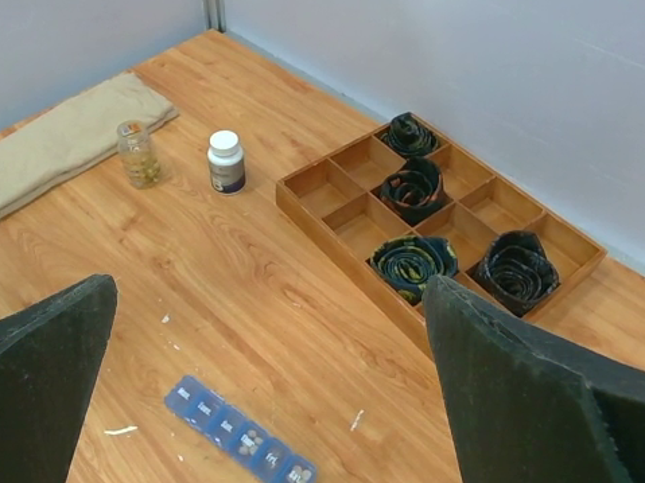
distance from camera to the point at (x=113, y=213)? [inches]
28.5 inches
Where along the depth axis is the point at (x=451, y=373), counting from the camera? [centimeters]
13.2 centimeters
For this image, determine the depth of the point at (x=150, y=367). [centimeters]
58.7 centimeters
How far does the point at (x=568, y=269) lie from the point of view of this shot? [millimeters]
700 millimeters
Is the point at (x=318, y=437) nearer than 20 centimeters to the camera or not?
No
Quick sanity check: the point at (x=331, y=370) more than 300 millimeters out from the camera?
Yes
